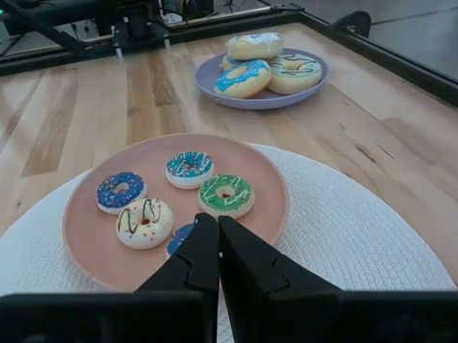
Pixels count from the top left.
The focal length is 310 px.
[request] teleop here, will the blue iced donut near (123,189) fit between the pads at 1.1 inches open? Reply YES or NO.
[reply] NO
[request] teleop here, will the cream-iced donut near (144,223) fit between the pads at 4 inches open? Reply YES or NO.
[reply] YES
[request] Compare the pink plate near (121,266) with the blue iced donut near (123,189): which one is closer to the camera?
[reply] The pink plate is nearer the lens.
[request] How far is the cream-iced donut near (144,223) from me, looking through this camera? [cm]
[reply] Close to 26.7 centimeters.
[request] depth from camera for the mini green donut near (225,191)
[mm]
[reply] I'd estimate 280 millimeters.
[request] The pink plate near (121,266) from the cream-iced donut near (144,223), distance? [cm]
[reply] Roughly 4.1 centimeters in a straight line.
